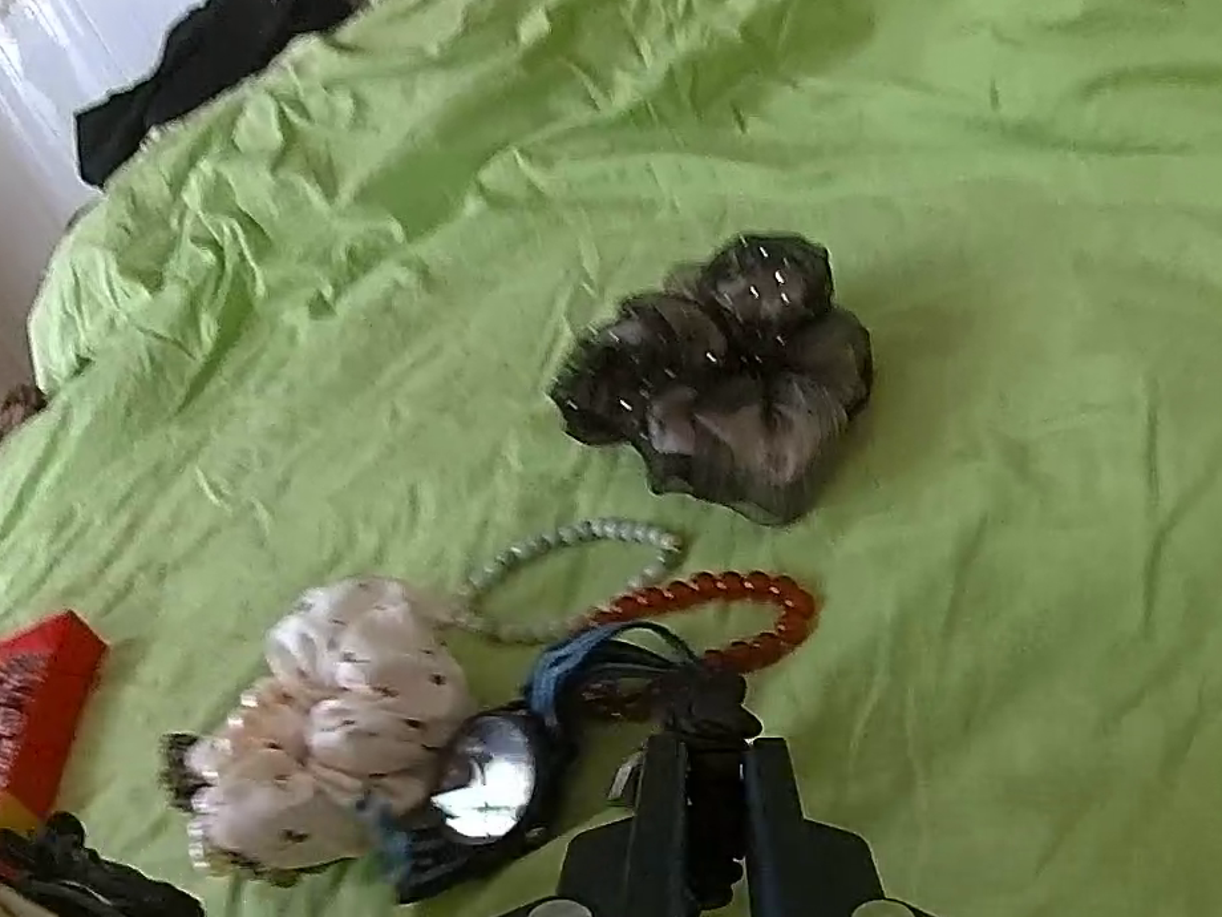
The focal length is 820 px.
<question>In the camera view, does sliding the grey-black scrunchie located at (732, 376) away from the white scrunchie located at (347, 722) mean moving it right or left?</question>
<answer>right</answer>
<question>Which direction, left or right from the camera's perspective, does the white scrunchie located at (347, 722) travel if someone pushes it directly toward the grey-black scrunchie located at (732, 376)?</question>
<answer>right</answer>
